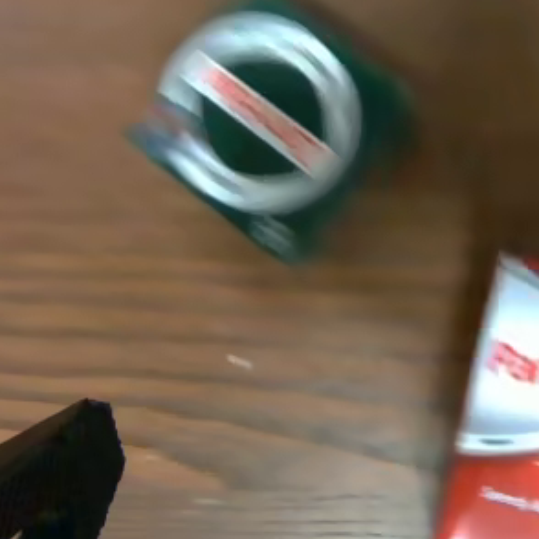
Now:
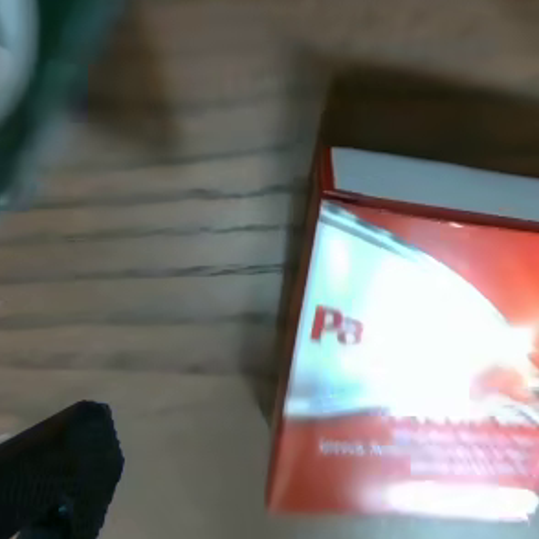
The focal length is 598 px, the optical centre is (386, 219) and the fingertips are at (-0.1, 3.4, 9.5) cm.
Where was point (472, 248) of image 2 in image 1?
out of view
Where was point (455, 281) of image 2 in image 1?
out of view
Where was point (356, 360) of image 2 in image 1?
[523, 397]
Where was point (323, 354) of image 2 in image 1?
[497, 386]
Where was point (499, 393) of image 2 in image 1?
out of view
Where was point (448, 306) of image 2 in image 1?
out of view
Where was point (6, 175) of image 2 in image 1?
[309, 230]
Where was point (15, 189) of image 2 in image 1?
[310, 242]
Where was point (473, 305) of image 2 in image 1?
out of view
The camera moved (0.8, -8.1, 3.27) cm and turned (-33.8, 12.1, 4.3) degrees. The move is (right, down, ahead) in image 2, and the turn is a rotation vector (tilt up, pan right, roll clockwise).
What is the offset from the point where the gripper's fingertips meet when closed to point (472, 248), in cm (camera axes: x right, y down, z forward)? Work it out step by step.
Match in image 1: out of view, so can't triangulate
Estimated depth ≈ 11.7 cm
Right of the camera = (x - centre x) × depth / focal length = (472 - 386) × 11.7 / 598 = 1.7 cm
Down from the camera = (y - centre y) × depth / focal length = (248 - 219) × 11.7 / 598 = 0.6 cm
Offset = (right, down, depth) - fingertips = (1.7, 0.6, 11.7) - (-0.1, 3.4, 9.5) = (1.8, -2.8, 2.2) cm
If I closed now, would that point be between the fingertips? no
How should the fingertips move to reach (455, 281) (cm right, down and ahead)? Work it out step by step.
Match in image 1: out of view, so can't triangulate
Estimated depth ≈ 12.0 cm
Right of the camera = (x - centre x) × depth / focal length = (455 - 386) × 12.0 / 598 = 1.4 cm
Down from the camera = (y - centre y) × depth / focal length = (281 - 219) × 12.0 / 598 = 1.2 cm
Offset = (right, down, depth) - fingertips = (1.4, 1.2, 12.0) - (-0.1, 3.4, 9.5) = (1.5, -2.2, 2.5) cm
If I closed now, would that point be between the fingertips? no
